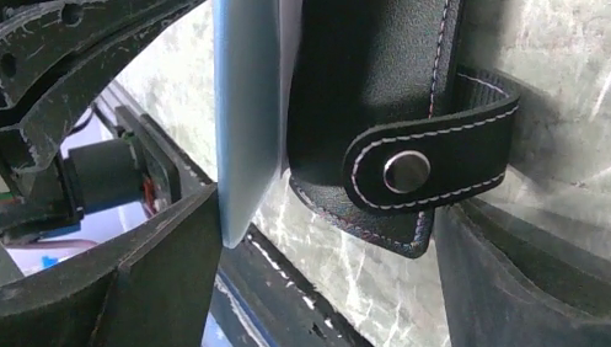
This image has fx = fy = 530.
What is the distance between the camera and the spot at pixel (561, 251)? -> Approx. 120 millimetres.
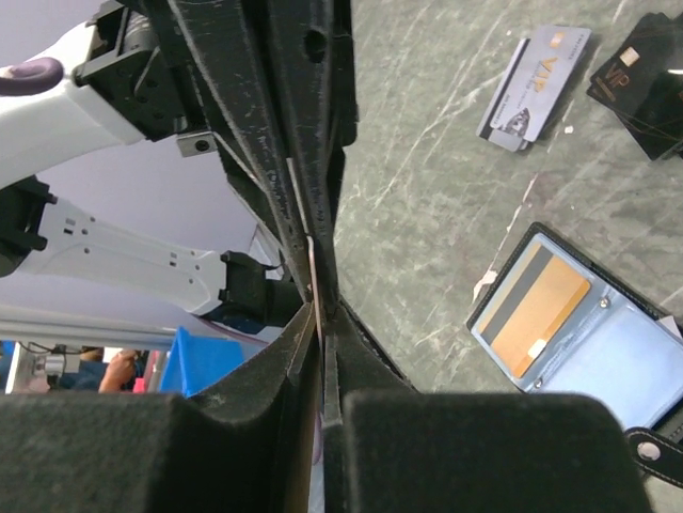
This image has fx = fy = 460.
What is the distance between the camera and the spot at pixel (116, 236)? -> Approx. 457 millimetres.
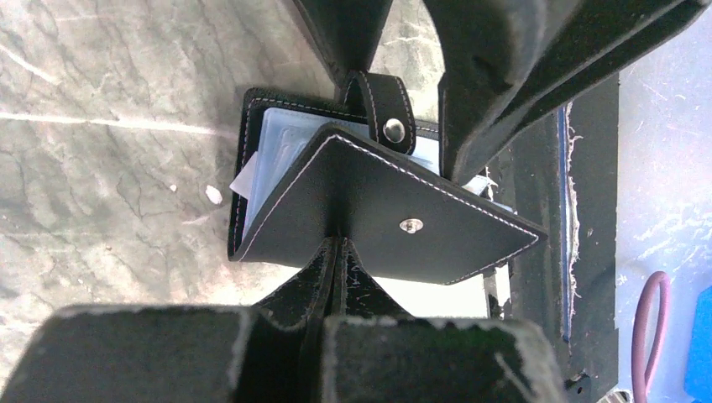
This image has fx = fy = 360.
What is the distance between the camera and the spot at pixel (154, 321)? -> Approx. 33 millimetres.
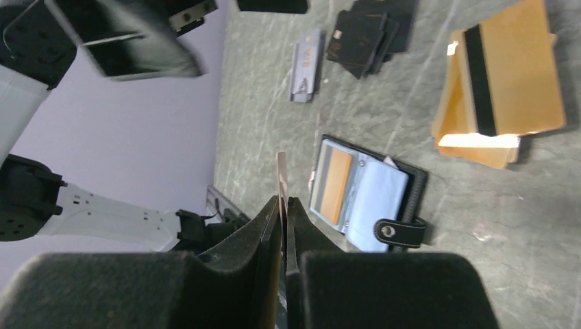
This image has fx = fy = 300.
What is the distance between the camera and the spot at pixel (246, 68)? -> Approx. 655 millimetres.
